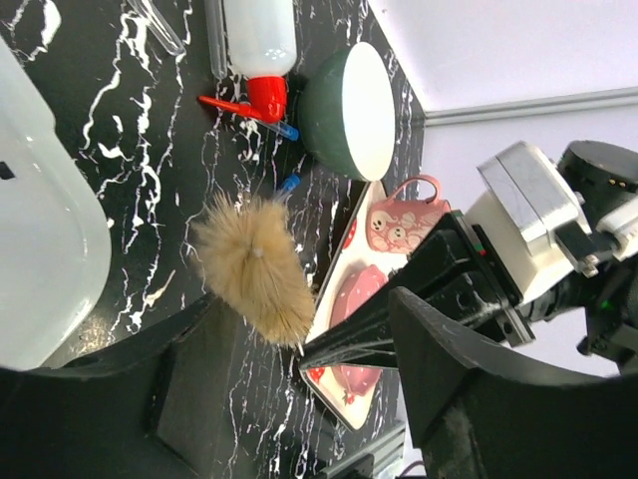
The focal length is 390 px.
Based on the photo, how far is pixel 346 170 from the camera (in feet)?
1.433

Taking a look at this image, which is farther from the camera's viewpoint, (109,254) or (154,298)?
(154,298)

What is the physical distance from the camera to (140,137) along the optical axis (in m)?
0.277

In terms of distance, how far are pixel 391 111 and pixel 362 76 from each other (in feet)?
0.229

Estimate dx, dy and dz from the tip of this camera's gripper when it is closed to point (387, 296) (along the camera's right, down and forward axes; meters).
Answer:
(0.042, 0.013, 0.083)

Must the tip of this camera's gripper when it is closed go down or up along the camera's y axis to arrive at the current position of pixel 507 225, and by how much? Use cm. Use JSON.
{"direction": "up", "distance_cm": 2.9}

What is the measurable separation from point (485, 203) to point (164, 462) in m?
0.192

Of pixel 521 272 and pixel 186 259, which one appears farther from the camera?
pixel 186 259

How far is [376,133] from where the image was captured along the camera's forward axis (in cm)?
50.6

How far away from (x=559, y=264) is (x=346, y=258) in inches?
15.41

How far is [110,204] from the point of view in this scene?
10.22 inches

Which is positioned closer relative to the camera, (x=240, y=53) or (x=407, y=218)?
(x=240, y=53)

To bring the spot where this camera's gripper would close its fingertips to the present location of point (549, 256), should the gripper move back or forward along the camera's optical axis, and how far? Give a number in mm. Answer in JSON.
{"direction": "forward", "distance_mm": 29}

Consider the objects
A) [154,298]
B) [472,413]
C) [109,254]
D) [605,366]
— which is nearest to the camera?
[472,413]

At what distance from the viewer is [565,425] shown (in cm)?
5.2

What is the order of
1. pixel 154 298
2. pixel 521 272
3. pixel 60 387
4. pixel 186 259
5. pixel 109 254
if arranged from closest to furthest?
pixel 60 387 < pixel 109 254 < pixel 521 272 < pixel 154 298 < pixel 186 259

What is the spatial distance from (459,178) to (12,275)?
0.912 m

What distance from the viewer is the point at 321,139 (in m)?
0.423

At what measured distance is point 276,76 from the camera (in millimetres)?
342

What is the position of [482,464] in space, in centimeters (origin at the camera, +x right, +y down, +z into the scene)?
(3.1, 4.2, 7.3)

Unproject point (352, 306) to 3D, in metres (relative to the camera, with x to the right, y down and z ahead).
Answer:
(0.044, 0.088, 0.542)

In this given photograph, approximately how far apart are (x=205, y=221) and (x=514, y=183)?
0.249 m

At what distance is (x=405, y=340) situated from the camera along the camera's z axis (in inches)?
5.04

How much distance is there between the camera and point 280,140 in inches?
16.70

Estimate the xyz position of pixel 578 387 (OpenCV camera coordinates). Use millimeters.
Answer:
(30, 17, 45)

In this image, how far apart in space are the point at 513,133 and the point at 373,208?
48.2 cm

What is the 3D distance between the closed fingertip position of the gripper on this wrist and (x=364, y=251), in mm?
478
